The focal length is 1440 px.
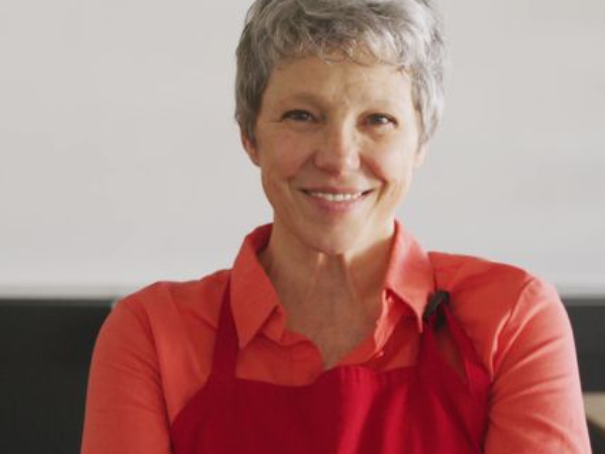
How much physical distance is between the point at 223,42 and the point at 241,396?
558cm

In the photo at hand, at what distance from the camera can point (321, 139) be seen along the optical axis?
5.35 ft

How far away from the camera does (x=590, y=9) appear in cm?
719

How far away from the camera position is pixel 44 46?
277 inches

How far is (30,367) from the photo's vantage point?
656cm

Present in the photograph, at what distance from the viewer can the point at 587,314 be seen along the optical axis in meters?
6.67

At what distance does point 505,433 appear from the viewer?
162 cm

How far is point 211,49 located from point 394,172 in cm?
552

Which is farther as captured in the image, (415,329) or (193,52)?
(193,52)

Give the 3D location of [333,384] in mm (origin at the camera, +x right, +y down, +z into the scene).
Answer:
(36, 183, 1665)

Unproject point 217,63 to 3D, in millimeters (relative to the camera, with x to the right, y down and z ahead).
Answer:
(-415, -798, 7109)

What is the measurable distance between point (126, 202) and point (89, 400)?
5.42 meters

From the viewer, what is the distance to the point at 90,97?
7.06m

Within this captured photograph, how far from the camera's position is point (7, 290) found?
683 cm

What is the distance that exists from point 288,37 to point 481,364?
434 mm

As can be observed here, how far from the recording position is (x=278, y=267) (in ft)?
5.84

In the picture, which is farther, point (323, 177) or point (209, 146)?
point (209, 146)

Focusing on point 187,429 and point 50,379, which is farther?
point 50,379

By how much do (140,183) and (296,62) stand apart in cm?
551

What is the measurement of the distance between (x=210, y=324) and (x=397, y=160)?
11.9 inches

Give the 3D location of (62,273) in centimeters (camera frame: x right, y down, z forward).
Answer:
(-118, 23, 709)
